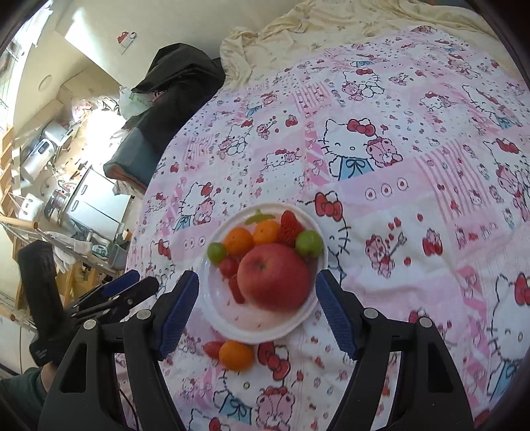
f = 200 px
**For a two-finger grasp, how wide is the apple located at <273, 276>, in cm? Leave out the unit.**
7.9

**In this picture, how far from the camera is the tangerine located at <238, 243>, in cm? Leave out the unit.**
29.1

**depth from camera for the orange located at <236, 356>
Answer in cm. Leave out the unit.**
20.2

